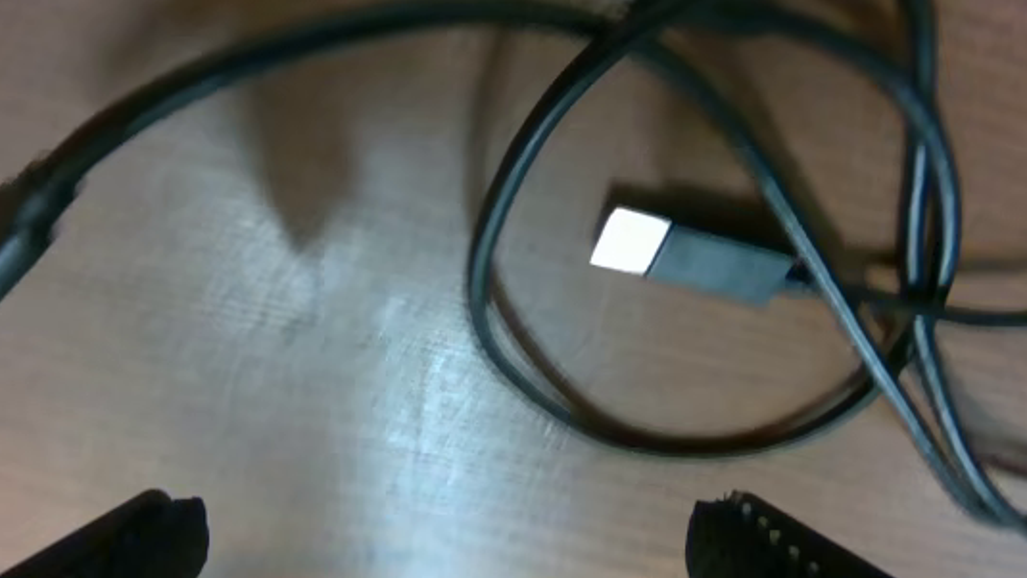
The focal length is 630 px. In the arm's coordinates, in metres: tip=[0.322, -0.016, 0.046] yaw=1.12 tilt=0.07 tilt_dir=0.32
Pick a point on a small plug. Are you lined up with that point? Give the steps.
Small plug: at (0, 242)
Going straight down, the gripper lands at: (435, 331)
Gap right in the image ~ -0.058 m
Gap up in the image ~ 0.043 m
Image right, in the arm's axes = (cos(yaw), sin(yaw)) = (cos(1.12), sin(1.12)) = (0.436, 0.900)
Image up, in the arm's axes = (-sin(yaw), cos(yaw)) = (-0.900, 0.436)
Move = gap right * image right + gap up * image up = -0.058 * (0.436, 0.900) + 0.043 * (-0.900, 0.436) = (-0.064, -0.033) m
Target = tip + move = (0.322, -0.016) + (-0.064, -0.033) = (0.258, -0.049) m
Distance to move = sqrt((-0.064)**2 + (-0.033)**2) = 0.072 m
Lined up (within 0.02 m)? 0.072 >= 0.02, so no
